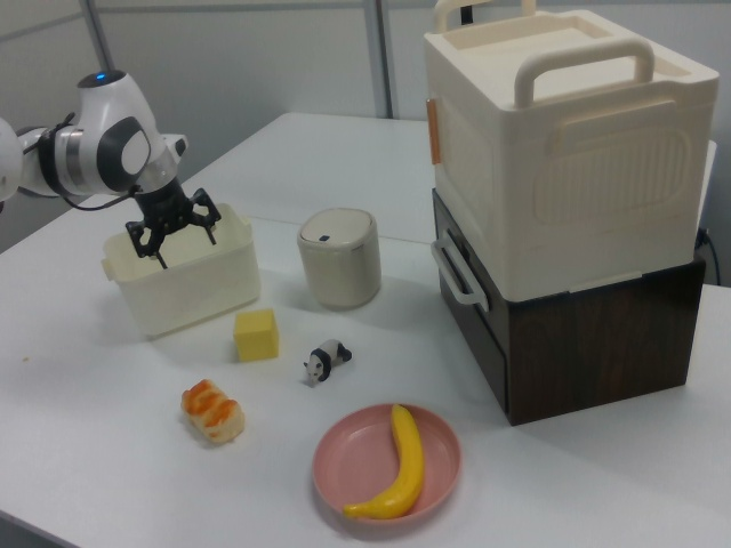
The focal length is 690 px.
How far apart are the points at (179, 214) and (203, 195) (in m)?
0.050
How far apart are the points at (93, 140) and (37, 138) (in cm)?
8.9
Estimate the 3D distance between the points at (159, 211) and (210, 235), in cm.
12.4
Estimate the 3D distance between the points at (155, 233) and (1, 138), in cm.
45.2
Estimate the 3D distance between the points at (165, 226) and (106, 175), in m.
0.217
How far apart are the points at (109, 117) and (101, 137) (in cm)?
3.9
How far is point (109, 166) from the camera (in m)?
0.928
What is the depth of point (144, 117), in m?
1.007
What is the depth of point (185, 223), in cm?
116.8
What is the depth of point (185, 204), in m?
1.148
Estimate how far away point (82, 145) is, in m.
0.923
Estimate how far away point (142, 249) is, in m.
1.152
